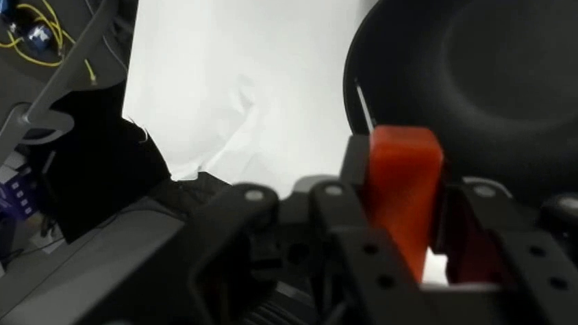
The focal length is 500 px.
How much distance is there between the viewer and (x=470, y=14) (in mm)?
255

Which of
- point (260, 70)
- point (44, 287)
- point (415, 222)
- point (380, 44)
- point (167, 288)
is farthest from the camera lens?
point (44, 287)

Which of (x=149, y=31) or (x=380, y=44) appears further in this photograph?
(x=149, y=31)

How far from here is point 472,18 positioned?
0.256 metres

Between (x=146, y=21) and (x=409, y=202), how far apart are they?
12.91 inches

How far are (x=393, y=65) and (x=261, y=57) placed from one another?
0.130 meters

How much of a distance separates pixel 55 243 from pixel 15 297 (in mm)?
217

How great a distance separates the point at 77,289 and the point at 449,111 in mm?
1772

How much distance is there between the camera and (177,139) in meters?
0.468

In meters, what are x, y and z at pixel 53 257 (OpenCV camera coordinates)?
(-0.849, 0.341, 1.853)

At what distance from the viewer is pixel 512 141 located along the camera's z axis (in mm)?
275

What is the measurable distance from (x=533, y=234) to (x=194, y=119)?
369mm

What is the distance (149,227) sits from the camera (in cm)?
191.7

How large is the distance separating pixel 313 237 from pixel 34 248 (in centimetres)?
200.2

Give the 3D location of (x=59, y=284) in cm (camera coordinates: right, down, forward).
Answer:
(-79.6, 42.3, 179.5)

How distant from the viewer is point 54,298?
176.7cm

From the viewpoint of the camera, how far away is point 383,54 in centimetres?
25.7

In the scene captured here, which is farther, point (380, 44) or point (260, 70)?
point (260, 70)

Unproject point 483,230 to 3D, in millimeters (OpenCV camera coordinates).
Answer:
(42, 15, 108)

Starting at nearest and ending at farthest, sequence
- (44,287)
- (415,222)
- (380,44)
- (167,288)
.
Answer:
(167,288)
(415,222)
(380,44)
(44,287)

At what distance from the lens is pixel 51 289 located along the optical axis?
5.865 feet

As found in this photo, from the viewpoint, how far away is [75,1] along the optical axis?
83.5 cm

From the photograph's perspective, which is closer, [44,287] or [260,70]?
[260,70]
